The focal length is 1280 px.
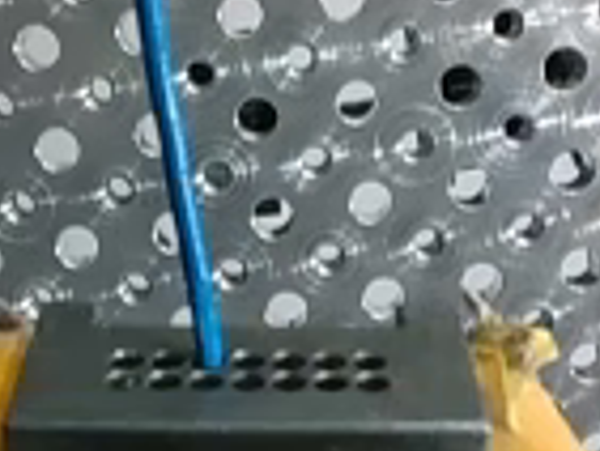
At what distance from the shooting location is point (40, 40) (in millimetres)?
270

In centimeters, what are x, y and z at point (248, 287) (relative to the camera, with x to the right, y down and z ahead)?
(-1.1, 1.4, 28.1)

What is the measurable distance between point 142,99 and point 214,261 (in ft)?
0.125

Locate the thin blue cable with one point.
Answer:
(172, 91)

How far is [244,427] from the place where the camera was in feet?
0.364

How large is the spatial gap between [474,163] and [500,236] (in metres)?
0.017

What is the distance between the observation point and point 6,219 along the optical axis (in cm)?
27.8

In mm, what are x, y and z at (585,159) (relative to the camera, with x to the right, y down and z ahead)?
(60, -14, 276)

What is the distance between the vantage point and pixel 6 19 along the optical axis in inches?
10.61

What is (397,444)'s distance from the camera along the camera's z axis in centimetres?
11.2

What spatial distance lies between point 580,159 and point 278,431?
0.179 meters

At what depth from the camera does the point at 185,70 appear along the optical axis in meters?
0.272

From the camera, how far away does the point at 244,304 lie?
0.282m

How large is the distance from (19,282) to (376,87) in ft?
0.292

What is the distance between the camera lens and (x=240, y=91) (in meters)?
0.273

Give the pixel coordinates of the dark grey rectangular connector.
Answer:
[240, 410]
